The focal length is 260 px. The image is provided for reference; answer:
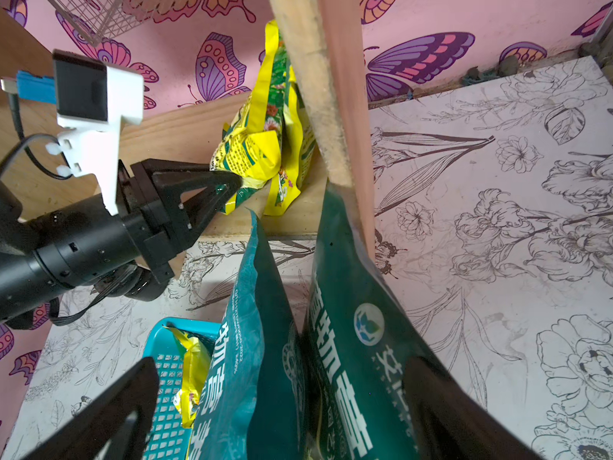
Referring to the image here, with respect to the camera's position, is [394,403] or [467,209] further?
[467,209]

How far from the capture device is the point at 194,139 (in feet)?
1.084

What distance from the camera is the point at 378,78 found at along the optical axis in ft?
1.738

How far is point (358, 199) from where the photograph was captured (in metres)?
0.170

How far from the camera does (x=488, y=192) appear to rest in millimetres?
419

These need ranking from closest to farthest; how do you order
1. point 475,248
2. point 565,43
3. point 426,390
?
point 426,390
point 475,248
point 565,43

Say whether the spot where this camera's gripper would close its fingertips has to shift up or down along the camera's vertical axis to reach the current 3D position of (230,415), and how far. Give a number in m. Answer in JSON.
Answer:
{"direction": "down", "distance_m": 0.048}

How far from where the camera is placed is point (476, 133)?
1.508 ft

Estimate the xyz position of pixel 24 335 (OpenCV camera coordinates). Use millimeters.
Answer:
(-688, 241, 570)

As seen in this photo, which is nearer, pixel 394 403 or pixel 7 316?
pixel 394 403

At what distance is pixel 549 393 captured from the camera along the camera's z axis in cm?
31.9

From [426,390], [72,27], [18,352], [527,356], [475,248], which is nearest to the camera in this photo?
[426,390]

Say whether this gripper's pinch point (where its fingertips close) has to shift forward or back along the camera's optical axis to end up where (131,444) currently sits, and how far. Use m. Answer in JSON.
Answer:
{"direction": "back", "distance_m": 0.017}

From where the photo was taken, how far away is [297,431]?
15.3cm

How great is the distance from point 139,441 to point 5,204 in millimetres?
159

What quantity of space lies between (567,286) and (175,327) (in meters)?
0.514

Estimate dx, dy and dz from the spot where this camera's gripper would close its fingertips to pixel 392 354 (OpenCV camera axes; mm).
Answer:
(47, 4, 28)

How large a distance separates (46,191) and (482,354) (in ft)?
1.905

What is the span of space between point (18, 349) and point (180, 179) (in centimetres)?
75.7

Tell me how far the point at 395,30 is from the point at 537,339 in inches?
18.63

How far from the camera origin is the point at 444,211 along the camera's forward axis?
42.5 cm

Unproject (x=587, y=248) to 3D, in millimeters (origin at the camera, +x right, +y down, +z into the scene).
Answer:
(349, 21, 361)

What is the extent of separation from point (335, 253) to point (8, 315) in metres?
0.231

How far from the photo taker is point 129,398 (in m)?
0.076

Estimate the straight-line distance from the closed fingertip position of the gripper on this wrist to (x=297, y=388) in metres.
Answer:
0.089

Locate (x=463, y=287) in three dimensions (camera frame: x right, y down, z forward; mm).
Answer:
(214, 73, 380)

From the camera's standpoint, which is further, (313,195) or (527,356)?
(527,356)
